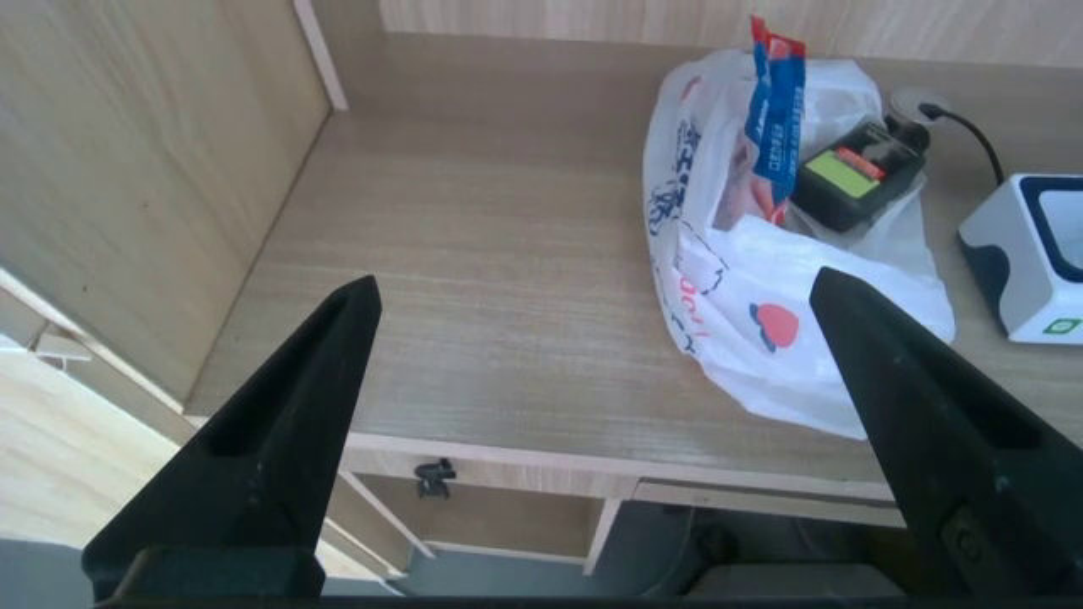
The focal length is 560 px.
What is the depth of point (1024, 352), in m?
0.394
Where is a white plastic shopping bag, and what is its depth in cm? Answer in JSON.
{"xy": [764, 313], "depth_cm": 30.7}
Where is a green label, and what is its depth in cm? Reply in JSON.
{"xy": [855, 178], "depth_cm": 43.8}
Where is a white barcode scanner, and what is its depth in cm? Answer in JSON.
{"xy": [1034, 254], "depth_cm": 37.4}
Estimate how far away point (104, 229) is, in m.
0.298
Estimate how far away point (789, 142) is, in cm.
31.8
